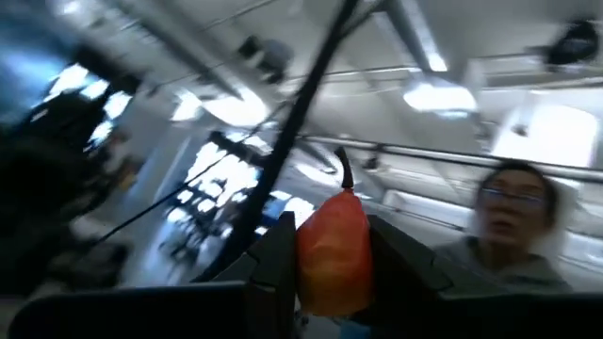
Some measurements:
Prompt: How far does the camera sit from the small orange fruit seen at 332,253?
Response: 8.6cm

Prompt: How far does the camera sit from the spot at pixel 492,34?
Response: 206.3cm

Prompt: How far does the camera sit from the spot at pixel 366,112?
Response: 361.6cm

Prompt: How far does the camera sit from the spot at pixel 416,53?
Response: 246.4cm

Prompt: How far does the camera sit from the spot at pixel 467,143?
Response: 332.5cm

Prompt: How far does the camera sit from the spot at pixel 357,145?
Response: 427.5cm

